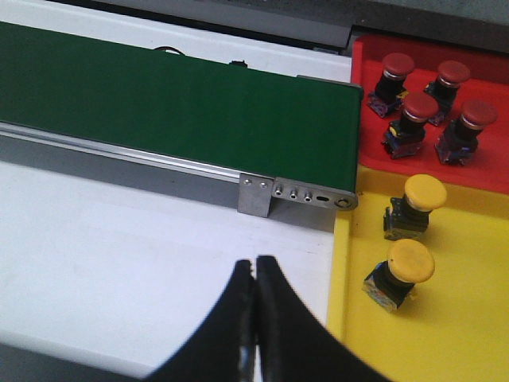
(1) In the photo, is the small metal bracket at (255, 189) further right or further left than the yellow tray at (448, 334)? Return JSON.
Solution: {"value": "left"}
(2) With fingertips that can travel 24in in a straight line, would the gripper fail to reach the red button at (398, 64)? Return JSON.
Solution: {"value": false}
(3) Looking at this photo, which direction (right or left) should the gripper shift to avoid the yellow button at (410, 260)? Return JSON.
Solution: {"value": "left"}
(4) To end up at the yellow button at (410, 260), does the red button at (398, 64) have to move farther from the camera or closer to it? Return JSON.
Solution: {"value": "closer"}
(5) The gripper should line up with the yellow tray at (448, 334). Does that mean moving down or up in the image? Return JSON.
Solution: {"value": "down"}
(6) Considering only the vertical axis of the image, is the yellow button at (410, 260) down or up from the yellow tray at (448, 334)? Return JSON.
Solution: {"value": "up"}
